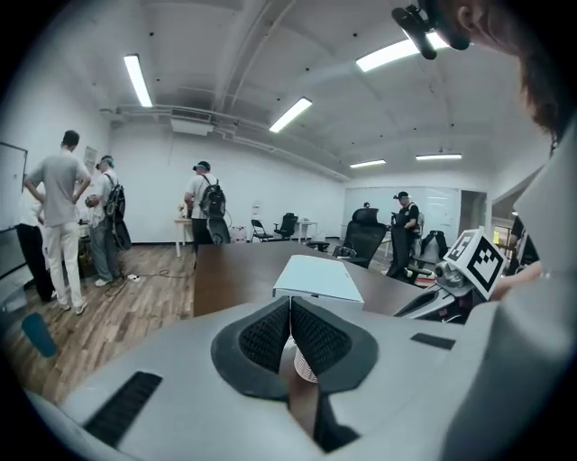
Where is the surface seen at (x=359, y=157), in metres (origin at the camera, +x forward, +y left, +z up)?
(4.843, -2.874, 2.998)

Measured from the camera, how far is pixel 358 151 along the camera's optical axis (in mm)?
4749

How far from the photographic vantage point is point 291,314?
0.107 metres

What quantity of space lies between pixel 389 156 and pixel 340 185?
95.00 inches

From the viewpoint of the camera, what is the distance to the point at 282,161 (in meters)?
4.254

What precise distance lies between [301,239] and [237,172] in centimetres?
309.8

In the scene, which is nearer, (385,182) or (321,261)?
(321,261)

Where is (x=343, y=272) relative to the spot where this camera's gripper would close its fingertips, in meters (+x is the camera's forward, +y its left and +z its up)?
(0.385, -0.204, -0.112)

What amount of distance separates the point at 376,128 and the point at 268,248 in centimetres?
478.0

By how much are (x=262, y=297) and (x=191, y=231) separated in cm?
359.9

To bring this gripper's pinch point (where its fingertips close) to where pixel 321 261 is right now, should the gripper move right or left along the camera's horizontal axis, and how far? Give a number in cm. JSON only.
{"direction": "right", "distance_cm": 13.7}

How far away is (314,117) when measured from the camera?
10.519 feet

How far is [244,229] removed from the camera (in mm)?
3696

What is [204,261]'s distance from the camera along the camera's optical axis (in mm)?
594

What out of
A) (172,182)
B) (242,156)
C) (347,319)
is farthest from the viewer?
(242,156)

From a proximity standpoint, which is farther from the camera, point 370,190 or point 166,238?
point 370,190

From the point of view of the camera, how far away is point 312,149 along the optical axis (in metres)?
4.353

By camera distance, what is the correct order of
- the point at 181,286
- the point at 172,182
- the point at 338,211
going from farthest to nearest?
the point at 338,211 → the point at 172,182 → the point at 181,286

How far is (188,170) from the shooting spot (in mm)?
2859

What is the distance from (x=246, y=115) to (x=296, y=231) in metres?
3.867

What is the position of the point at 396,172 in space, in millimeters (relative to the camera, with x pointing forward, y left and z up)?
(4005, -3908, 2107)

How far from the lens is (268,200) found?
13.598ft

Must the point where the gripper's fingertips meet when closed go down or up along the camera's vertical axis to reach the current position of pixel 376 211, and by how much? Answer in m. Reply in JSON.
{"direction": "up", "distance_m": 0.235}

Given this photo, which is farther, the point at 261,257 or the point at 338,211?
the point at 338,211

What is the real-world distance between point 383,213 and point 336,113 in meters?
3.700

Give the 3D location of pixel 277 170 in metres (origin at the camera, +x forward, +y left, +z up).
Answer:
(4.198, 0.389, 1.929)

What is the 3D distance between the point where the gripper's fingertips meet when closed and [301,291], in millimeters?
264
